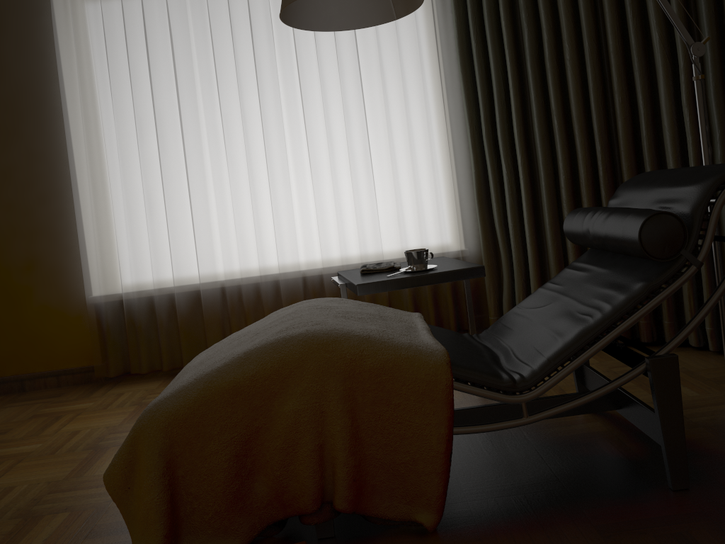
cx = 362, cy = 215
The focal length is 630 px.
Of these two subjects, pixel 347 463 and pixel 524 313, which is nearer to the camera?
pixel 347 463

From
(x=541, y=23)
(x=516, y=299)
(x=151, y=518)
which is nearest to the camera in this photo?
(x=151, y=518)

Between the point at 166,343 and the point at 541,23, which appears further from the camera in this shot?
the point at 166,343

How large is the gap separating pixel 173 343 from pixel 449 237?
1603 millimetres

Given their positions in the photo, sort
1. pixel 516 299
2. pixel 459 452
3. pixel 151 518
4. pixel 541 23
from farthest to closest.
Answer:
pixel 516 299 → pixel 541 23 → pixel 459 452 → pixel 151 518

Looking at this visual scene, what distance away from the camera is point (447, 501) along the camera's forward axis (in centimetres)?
166

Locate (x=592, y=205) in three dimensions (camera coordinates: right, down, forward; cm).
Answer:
(107, -5, 289)

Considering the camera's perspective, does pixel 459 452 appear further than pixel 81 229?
No

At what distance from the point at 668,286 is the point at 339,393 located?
87cm

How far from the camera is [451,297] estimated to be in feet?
11.1

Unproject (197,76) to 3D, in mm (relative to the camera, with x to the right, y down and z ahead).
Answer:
(-890, -754, 3380)

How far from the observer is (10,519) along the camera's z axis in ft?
6.15

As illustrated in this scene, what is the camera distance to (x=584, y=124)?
2.88m

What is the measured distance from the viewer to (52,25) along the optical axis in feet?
11.2

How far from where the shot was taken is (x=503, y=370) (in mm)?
1654

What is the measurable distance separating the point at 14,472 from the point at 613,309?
2.12 metres

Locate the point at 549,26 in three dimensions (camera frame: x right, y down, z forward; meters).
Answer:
(0.87, -0.88, 2.92)

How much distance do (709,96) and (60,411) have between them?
10.5 ft

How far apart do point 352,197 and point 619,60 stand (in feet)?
4.82

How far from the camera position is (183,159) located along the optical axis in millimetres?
3383

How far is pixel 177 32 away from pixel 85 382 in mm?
1980

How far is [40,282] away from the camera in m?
3.44

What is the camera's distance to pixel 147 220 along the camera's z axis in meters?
3.33
